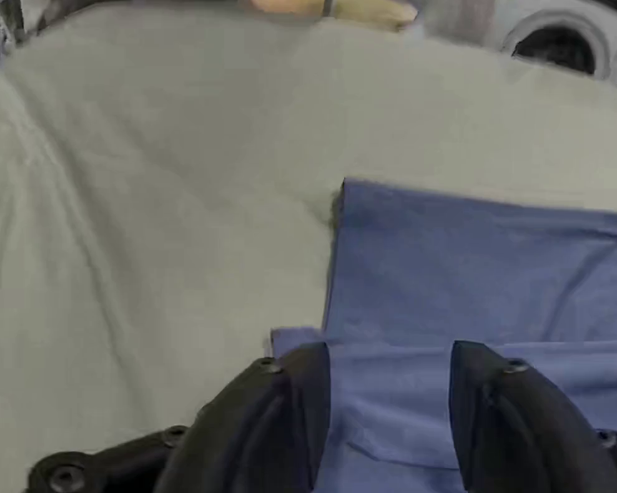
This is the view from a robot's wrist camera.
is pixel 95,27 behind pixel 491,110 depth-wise yes
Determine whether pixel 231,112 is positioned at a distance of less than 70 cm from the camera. yes
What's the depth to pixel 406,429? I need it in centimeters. 18.6 cm
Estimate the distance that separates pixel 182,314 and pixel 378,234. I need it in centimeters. 15.9 cm
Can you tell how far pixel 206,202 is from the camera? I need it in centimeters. 30.1 cm
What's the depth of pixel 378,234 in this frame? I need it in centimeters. 27.9 cm
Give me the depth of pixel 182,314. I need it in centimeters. 23.7 cm
